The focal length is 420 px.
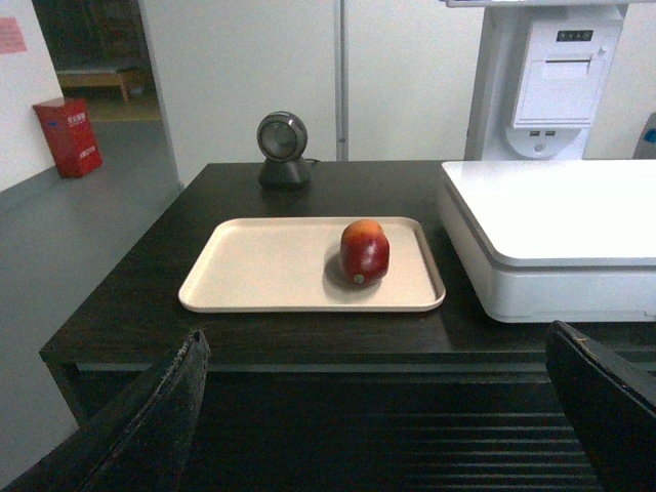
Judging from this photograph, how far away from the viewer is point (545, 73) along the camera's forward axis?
581 millimetres

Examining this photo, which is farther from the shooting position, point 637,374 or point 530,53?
point 530,53

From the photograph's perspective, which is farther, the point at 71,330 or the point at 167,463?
the point at 71,330

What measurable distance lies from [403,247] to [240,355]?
0.266 m

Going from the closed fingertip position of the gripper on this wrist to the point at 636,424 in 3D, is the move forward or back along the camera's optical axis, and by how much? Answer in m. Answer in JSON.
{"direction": "back", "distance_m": 0.027}

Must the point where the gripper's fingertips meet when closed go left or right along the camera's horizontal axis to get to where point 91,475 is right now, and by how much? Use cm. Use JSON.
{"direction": "left", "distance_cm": 4.6}

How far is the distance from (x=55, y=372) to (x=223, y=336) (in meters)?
0.176

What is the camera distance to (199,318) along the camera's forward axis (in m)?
0.446

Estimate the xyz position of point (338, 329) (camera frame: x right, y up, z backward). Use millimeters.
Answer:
(1, -76, -425)

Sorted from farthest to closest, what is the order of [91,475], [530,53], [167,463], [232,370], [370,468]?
1. [530,53]
2. [370,468]
3. [232,370]
4. [167,463]
5. [91,475]

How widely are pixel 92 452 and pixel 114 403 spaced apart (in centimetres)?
1.2

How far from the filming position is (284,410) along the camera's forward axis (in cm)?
42.7

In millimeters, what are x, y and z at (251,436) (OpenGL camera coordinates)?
(-93, -196, -444)

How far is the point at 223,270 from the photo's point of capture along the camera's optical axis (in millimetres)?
522

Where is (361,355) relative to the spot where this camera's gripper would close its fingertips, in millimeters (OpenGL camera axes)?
(14, -73, -295)

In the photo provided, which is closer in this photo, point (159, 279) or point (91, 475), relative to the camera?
point (91, 475)

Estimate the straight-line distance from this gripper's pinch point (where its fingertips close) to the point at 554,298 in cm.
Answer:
34.6

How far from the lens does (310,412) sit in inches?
16.85

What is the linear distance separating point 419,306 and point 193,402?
36.4cm

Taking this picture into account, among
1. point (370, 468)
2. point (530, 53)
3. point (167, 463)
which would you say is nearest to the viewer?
point (167, 463)

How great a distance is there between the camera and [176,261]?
54.7cm

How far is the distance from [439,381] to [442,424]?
62 millimetres

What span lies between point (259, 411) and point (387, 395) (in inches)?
5.27

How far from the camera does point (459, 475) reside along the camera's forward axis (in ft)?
1.548

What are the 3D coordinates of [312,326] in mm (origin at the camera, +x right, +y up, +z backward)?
(-27, -74, -431)

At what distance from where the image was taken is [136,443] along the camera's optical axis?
71 mm

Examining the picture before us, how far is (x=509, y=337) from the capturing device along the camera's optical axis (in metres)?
0.407
